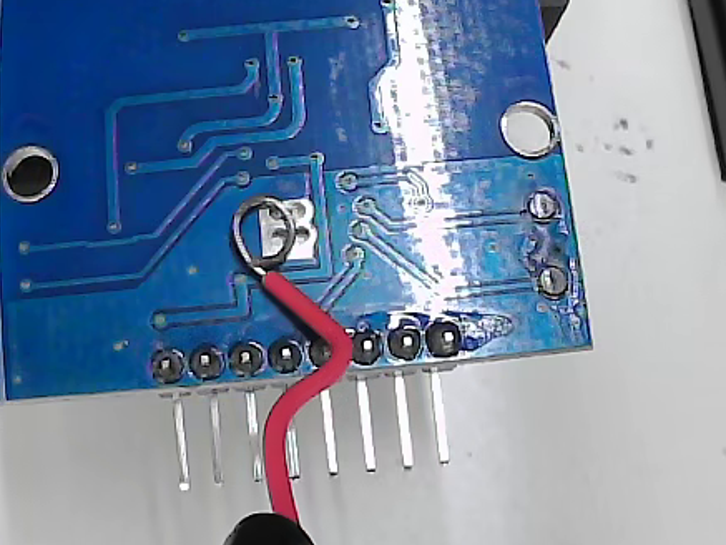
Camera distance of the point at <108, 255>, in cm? 14.8 centimeters.
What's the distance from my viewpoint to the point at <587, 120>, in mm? 243 millimeters.
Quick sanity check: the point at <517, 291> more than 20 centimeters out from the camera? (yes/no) No.
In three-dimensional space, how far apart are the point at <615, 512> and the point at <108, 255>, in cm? 12.4 centimeters.
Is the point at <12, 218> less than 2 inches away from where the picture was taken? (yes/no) No.
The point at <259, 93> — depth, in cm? 15.5 centimeters.
